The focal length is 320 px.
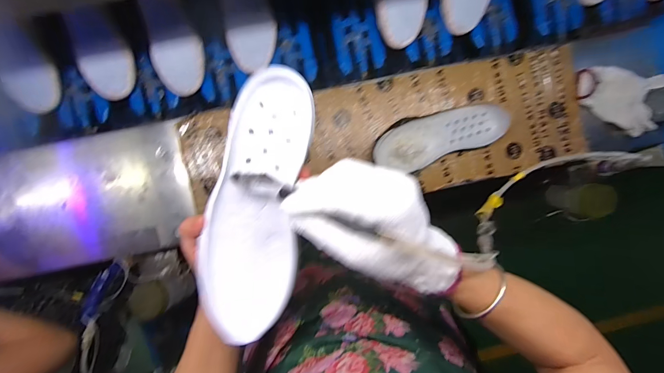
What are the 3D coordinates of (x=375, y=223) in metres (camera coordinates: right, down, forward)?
(0.032, 0.027, 0.236)

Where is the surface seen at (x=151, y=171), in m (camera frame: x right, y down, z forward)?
(-0.354, -0.029, 0.630)

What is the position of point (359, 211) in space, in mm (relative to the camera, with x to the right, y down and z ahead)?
(20, 19, 236)

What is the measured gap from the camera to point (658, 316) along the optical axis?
1.245 meters

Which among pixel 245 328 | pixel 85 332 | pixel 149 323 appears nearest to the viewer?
pixel 245 328

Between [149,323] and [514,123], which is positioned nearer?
[514,123]

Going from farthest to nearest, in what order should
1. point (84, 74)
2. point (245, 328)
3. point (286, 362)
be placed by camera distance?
point (84, 74) > point (286, 362) > point (245, 328)

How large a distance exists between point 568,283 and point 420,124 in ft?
4.211

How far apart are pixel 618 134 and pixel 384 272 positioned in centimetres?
68.0

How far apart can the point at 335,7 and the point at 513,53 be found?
14.21 inches

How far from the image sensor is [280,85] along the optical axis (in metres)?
0.313

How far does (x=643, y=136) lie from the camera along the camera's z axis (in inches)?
24.77

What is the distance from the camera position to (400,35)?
62.2 cm

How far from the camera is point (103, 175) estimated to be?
632 millimetres

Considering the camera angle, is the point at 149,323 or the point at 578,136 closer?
the point at 578,136

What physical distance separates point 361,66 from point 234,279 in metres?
0.491

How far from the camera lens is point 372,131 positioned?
2.017 ft

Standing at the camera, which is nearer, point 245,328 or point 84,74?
point 245,328

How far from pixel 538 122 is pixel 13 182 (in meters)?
1.061

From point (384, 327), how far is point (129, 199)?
0.532m

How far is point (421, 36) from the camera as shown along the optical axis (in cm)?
64.8

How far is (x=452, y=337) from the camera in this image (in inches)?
16.51

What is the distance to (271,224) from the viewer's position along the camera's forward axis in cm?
33.1
